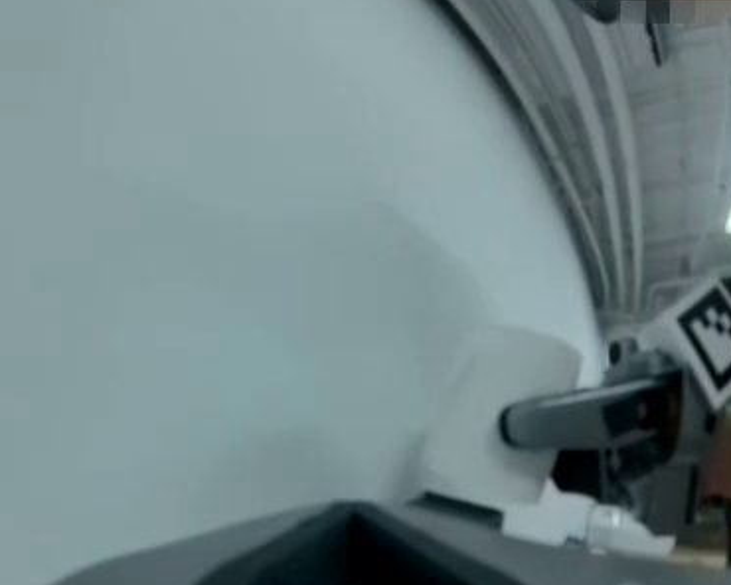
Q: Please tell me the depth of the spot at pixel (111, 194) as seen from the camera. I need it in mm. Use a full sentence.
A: The photo places the spot at pixel (111, 194) at a depth of 141 mm.
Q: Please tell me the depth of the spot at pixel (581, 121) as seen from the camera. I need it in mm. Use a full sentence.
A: The photo places the spot at pixel (581, 121) at a depth of 1270 mm.
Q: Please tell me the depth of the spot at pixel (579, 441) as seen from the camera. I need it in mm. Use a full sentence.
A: The photo places the spot at pixel (579, 441) at a depth of 124 mm.
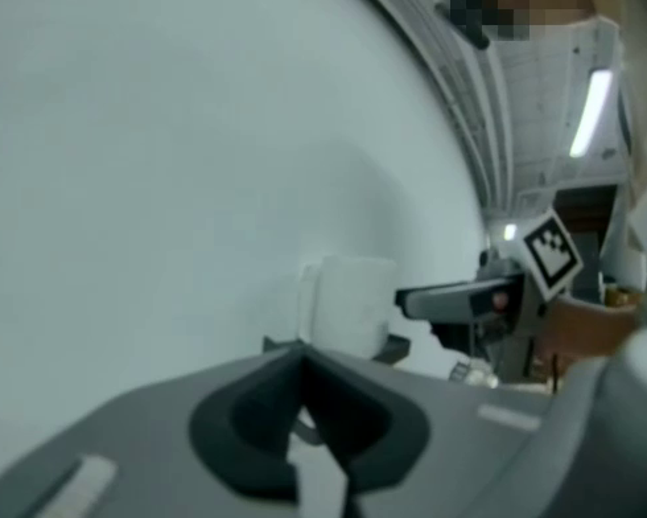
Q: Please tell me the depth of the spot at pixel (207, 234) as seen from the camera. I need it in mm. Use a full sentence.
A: The photo places the spot at pixel (207, 234) at a depth of 163 mm.
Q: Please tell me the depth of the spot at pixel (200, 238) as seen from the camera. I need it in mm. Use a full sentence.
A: The photo places the spot at pixel (200, 238) at a depth of 158 mm.
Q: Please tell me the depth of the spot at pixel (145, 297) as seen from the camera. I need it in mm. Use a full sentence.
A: The photo places the spot at pixel (145, 297) at a depth of 124 mm.
